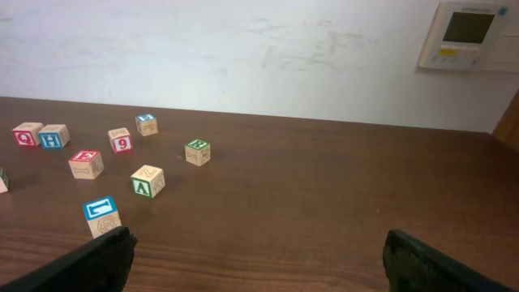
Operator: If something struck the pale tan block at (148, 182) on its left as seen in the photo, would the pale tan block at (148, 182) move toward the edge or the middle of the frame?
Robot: The middle
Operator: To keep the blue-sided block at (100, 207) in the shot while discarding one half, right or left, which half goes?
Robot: Right
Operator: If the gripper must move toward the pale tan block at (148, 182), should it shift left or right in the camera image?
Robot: Left
